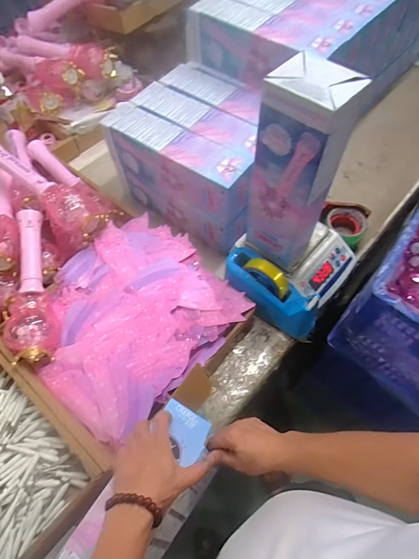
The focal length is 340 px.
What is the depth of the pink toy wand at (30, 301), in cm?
66.8
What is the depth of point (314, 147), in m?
0.525
